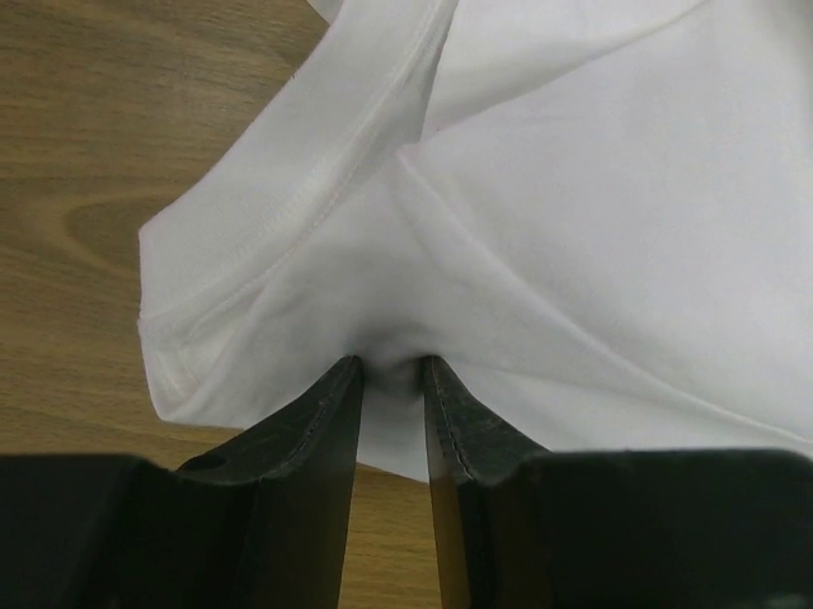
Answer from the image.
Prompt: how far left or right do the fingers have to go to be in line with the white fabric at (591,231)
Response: 56 mm to the right

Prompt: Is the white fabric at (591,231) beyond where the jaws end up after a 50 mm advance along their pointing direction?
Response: Nope

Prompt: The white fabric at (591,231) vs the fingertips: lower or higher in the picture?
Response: Higher

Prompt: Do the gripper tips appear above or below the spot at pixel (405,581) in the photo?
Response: Above

